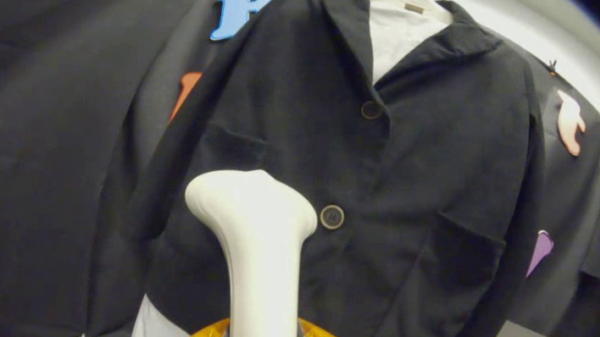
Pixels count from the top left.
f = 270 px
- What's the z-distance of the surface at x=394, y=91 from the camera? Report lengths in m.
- Its depth is about 0.252 metres.
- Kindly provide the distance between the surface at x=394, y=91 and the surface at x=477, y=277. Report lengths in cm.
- Just about 21.9 centimetres.
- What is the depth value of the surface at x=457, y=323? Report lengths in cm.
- Roughly 18.7 centimetres from the viewpoint.
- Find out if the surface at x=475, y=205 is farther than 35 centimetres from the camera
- no
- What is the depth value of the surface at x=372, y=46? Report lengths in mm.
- 277 millimetres, roughly.
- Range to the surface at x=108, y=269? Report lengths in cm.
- That's 75.8 centimetres.
